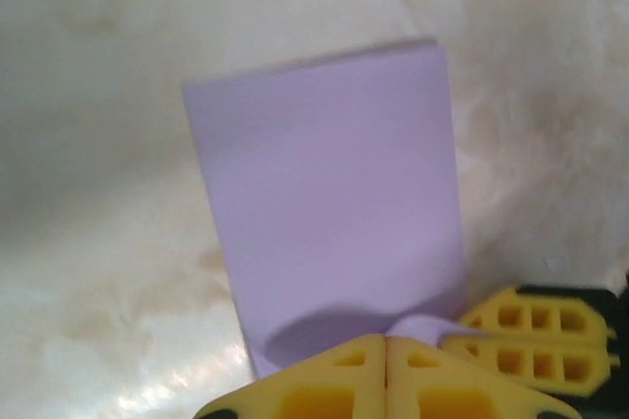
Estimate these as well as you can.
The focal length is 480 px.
What is the two-direction offset between the gripper axis and the paper at pixel x=329, y=157 (cm)? Leave out the unit. Positive means left and up. 1.9, 0.9
how much further forward from the gripper tips to the paper at pixel x=329, y=157
Measure in cm. Leave out the unit. 8.1
